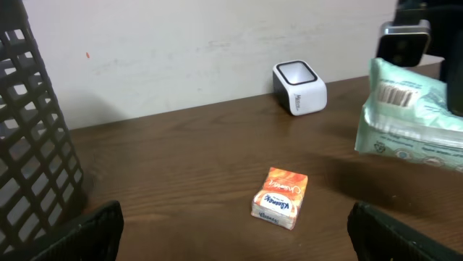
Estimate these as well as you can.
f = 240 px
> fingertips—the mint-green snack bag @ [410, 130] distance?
~167 mm
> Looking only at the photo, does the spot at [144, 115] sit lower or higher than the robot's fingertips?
higher
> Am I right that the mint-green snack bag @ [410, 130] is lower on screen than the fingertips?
no
